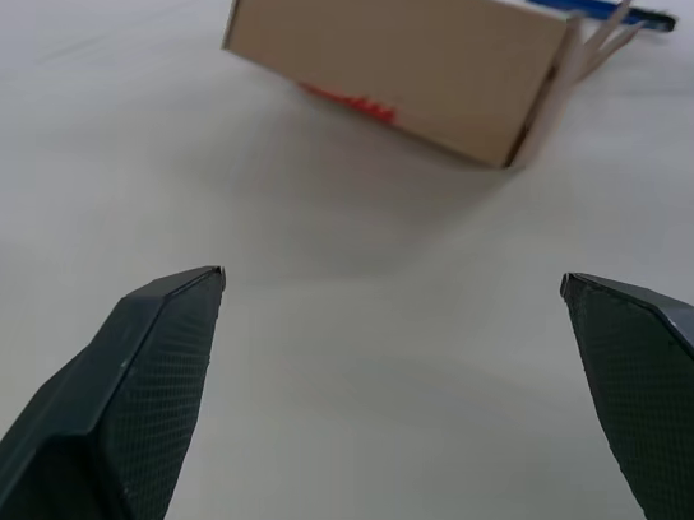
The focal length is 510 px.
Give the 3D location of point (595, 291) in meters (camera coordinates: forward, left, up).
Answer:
(0.087, -0.044, -0.006)

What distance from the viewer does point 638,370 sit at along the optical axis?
0.074 m

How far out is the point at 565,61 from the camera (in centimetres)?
16.4

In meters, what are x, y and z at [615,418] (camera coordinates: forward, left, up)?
(0.080, -0.044, -0.026)

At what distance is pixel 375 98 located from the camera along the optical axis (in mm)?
192

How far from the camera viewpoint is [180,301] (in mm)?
79

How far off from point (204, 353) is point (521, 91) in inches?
5.47

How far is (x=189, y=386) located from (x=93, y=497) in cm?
2.4

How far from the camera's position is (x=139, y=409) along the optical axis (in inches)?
2.52

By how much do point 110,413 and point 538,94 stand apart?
16.3 cm

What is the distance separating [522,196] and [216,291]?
0.523 feet

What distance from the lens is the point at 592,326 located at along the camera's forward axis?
89 millimetres

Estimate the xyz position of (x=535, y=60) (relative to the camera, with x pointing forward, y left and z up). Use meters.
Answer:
(0.165, -0.063, 0.067)

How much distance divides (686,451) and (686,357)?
0.012 m

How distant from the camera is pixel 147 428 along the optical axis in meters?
0.066

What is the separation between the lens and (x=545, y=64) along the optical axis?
164 mm

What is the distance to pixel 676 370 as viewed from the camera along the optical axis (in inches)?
2.57

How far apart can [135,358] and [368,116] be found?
0.203m
